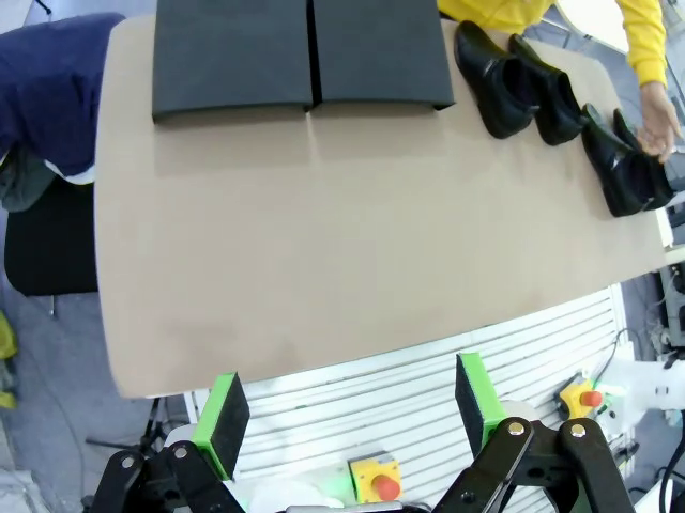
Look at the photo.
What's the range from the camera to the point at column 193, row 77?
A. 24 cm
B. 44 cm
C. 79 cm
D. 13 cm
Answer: B
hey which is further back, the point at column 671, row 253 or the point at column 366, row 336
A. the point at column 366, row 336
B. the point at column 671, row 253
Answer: B
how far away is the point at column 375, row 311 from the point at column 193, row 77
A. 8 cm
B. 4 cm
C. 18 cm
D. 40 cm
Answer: D
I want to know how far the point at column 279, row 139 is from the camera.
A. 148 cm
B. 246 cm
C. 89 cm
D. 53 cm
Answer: D
